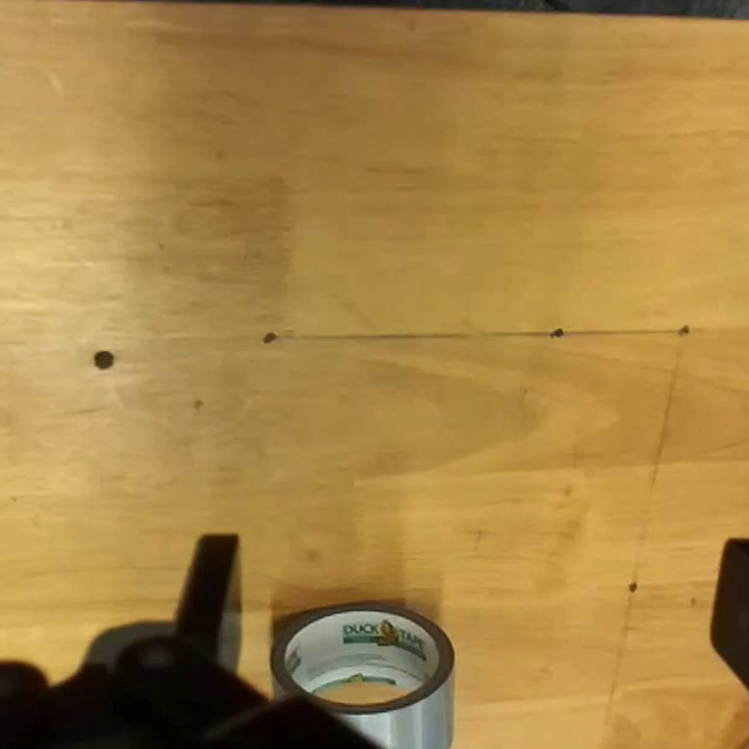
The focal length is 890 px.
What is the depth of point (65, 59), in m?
0.37
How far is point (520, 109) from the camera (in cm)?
40.3
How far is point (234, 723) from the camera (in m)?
0.10
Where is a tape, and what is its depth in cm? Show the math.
Position in the image: (365, 648)
Opposite edges: (288, 623), (453, 710)
Size in the image = √((453 − 288)² + (710 − 623)²) = 187 px
Physical size ≈ 9.9 cm
Distance = focal length × physical size / size in the image = 890 × 9.9 / 187 = 47.1 cm
